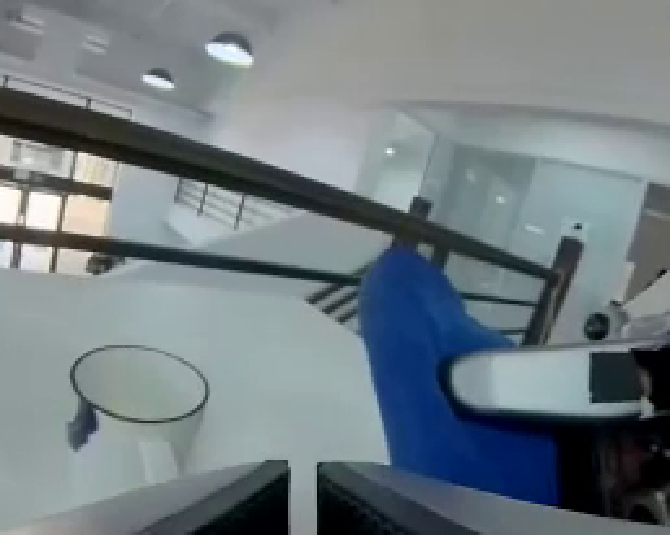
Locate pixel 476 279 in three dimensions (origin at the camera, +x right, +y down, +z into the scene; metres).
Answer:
(1.583, 0.129, 4.300)

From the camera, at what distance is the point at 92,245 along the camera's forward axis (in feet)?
2.168

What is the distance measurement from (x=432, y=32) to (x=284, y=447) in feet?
13.606

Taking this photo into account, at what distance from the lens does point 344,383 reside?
524 millimetres

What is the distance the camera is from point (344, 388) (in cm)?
50.6

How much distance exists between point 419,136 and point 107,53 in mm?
4870

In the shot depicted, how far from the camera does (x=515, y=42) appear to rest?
2968mm

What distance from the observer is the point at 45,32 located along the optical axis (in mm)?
4361

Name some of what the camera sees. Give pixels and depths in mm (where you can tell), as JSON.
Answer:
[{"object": "mug", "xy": [141, 406]}, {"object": "cloth", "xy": [414, 362], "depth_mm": 153}]

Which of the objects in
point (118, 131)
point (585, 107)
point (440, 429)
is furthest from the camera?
point (585, 107)

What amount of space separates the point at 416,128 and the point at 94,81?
200.25 inches

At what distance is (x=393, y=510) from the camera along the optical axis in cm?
7.8

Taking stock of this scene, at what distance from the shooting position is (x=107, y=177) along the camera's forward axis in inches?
217.84

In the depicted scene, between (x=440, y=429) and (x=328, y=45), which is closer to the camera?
(x=440, y=429)

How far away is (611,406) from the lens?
0.418 ft

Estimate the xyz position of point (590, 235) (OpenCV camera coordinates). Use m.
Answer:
(2.908, -0.370, 4.092)

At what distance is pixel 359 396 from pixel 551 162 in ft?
15.959

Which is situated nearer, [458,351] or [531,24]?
[458,351]
